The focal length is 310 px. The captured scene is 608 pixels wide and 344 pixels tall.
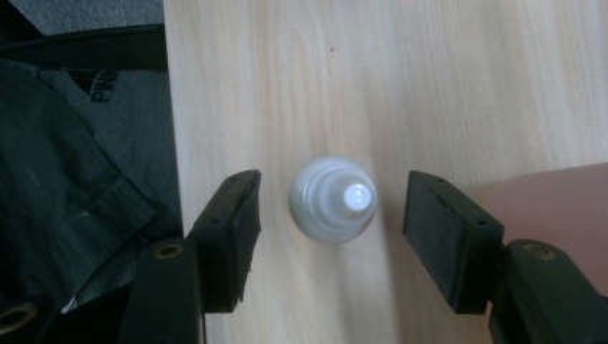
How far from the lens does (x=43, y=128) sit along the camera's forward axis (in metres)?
0.24

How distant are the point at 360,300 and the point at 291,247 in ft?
0.14

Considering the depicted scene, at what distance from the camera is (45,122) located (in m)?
0.24

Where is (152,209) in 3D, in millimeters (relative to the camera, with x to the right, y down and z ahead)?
(-127, 32, 262)

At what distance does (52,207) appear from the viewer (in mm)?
227

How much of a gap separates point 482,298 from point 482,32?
148 millimetres

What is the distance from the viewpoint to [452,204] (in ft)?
0.26

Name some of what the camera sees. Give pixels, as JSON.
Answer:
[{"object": "small white bottle", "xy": [333, 198]}]

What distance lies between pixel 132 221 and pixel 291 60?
0.621ft

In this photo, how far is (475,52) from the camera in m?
0.16

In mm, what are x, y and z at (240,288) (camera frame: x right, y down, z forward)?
(-16, 29, 76)

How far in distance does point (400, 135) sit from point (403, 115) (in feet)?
0.03

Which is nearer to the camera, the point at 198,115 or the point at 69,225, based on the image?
the point at 198,115

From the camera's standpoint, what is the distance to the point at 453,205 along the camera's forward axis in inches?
3.04

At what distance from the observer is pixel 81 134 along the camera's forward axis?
0.24m

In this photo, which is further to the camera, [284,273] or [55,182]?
[55,182]

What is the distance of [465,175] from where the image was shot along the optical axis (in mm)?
160

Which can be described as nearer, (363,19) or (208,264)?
(208,264)
